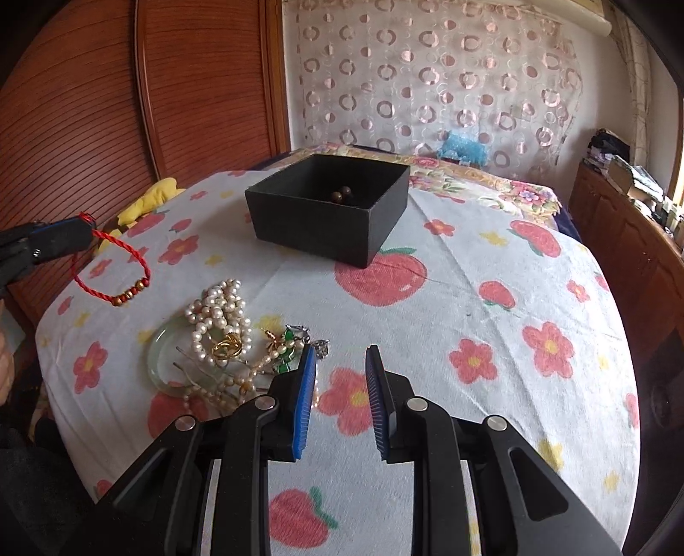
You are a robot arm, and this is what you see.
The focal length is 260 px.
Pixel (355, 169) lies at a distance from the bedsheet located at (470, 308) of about 20.6 cm.
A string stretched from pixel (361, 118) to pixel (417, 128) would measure 45.8 cm.
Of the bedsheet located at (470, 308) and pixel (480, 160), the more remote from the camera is pixel (480, 160).
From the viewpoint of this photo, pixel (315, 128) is 200.9 cm away.
